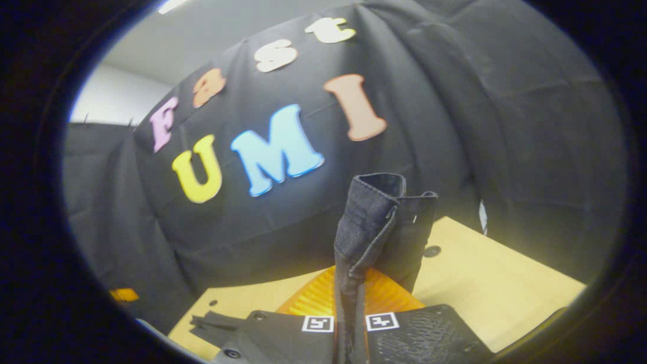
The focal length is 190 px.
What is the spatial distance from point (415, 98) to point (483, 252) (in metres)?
0.69

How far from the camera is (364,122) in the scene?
0.71m

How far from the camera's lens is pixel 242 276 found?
891 mm

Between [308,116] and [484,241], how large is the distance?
0.81 metres

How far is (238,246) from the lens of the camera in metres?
0.86

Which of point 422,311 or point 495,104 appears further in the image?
point 495,104

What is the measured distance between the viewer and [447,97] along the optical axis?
550mm

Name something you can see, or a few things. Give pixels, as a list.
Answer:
- desk [499, 292]
- jeans [374, 221]

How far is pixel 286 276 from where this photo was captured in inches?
32.46

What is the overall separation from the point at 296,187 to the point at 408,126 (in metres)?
0.54

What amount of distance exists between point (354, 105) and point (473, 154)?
0.54 meters

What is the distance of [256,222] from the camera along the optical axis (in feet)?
2.69

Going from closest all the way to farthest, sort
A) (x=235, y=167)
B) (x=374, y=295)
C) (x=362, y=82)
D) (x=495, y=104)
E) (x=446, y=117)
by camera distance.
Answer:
(x=374, y=295), (x=495, y=104), (x=446, y=117), (x=362, y=82), (x=235, y=167)

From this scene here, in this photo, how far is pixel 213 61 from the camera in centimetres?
88.1

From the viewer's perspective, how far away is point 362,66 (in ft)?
2.30

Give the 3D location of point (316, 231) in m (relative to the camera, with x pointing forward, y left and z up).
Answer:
(0.772, 0.033, -0.236)

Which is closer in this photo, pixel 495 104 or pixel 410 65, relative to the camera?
pixel 495 104

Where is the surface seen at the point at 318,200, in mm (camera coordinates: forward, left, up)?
(755, 22, -87)
